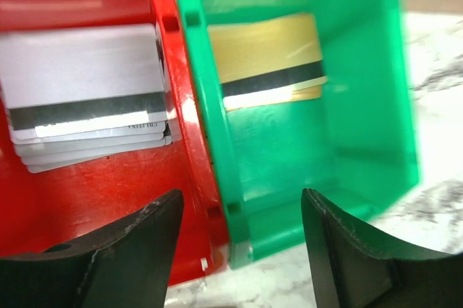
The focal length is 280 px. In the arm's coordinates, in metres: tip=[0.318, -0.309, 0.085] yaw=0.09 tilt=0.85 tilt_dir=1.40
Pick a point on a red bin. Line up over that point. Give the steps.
Red bin: at (75, 182)
Where the gripper would land: (243, 195)
Gap right in the picture ≈ -0.097 m
Gap up in the picture ≈ 0.001 m
Picture right, in the arm's axes = (cos(yaw), sin(yaw)) = (cos(0.09), sin(0.09)) = (0.996, 0.090)
Picture up, in the arm's axes = (-sin(yaw), cos(yaw)) = (-0.090, 0.996)
Move = gap right × picture right + gap up × picture up = -0.097 × (0.996, 0.090) + 0.001 × (-0.090, 0.996) = (-0.097, -0.008) m
New position = tip + move = (0.318, -0.309) + (-0.097, -0.008) = (0.221, -0.317) m
Distance to move = √((-0.097)² + (-0.008)²) = 0.097 m
Lined up already (within 0.02 m)? 0.097 ≥ 0.02, so no
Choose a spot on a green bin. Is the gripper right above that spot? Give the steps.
Green bin: at (363, 111)
Where the gripper would land: (243, 195)
Gap right in the picture ≈ 0.091 m
Gap up in the picture ≈ 0.049 m
Picture right, in the arm's axes = (cos(yaw), sin(yaw)) = (cos(0.09), sin(0.09)) = (0.996, 0.090)
Picture up, in the arm's axes = (-sin(yaw), cos(yaw)) = (-0.090, 0.996)
Move = gap right × picture right + gap up × picture up = 0.091 × (0.996, 0.090) + 0.049 × (-0.090, 0.996) = (0.086, 0.057) m
New position = tip + move = (0.318, -0.309) + (0.086, 0.057) = (0.404, -0.252) m
Distance to move = √(0.086² + 0.057²) = 0.103 m
Lined up (within 0.02 m)? 0.103 ≥ 0.02, so no
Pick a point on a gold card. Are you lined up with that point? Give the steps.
Gold card: at (268, 62)
Where the gripper would land: (243, 195)
Gap right in the picture ≈ 0.035 m
Gap up in the picture ≈ 0.088 m
Picture right, in the arm's axes = (cos(yaw), sin(yaw)) = (cos(0.09), sin(0.09)) = (0.996, 0.090)
Picture up, in the arm's axes = (-sin(yaw), cos(yaw)) = (-0.090, 0.996)
Move = gap right × picture right + gap up × picture up = 0.035 × (0.996, 0.090) + 0.088 × (-0.090, 0.996) = (0.027, 0.091) m
New position = tip + move = (0.318, -0.309) + (0.027, 0.091) = (0.345, -0.218) m
Distance to move = √(0.027² + 0.091²) = 0.095 m
Lined up (within 0.02 m)? 0.095 ≥ 0.02, so no
